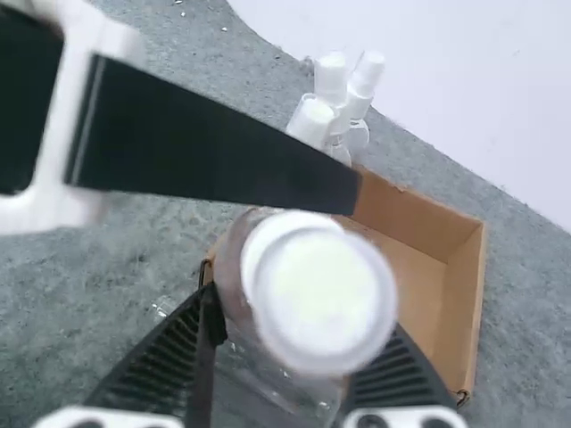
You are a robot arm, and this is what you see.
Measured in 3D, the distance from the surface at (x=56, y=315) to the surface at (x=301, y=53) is 44 centimeters.
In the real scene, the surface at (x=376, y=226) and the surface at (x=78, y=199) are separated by 27 centimeters, point to point.
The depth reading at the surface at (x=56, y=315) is 24 centimeters.
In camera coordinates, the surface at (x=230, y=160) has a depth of 8 centimeters.
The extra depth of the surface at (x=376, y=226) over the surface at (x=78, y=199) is 25 centimeters.
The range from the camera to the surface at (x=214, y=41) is 54 centimeters.
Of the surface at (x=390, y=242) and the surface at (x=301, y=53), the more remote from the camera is the surface at (x=301, y=53).
